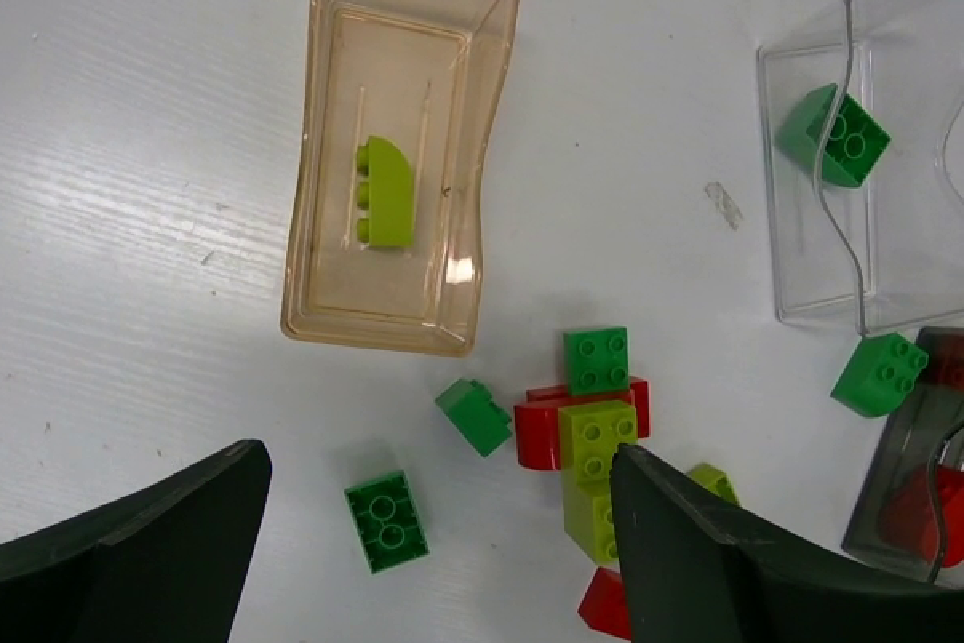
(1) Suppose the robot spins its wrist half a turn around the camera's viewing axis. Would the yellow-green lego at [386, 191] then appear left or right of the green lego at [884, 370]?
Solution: right
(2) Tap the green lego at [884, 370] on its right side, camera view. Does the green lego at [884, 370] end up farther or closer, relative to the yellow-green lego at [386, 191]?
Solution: closer
